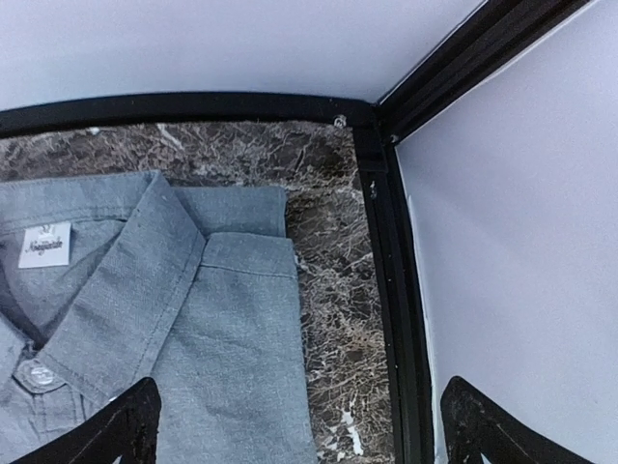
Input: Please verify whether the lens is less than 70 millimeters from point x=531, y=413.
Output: no
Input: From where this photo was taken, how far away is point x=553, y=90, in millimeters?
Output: 152 millimeters
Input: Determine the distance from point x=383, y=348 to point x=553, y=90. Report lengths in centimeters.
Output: 20.9 centimeters
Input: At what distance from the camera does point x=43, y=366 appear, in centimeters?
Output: 11.6 centimeters
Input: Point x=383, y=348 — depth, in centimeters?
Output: 21.8 centimeters
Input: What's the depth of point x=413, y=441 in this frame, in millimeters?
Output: 215 millimeters
